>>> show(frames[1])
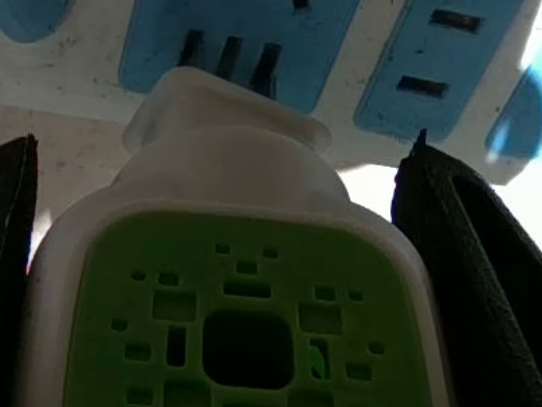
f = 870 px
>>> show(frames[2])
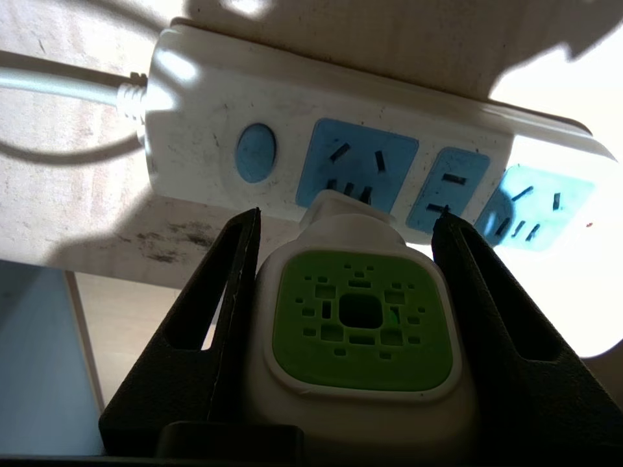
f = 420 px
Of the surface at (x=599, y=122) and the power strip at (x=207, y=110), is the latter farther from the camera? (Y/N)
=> N
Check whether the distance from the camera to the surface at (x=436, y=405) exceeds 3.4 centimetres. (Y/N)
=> Y
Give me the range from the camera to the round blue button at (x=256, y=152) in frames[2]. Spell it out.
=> Fourteen centimetres
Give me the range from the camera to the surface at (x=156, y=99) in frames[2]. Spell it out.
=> Fourteen centimetres
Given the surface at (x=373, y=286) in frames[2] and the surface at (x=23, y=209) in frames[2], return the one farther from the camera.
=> The surface at (x=23, y=209) in frames[2]
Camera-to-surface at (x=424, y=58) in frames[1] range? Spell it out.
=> Sixteen centimetres
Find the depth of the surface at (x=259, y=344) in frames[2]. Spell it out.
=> Eight centimetres
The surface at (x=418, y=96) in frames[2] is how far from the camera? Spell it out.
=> Fifteen centimetres
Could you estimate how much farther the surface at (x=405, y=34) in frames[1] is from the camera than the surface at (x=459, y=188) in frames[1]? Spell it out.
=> Three centimetres
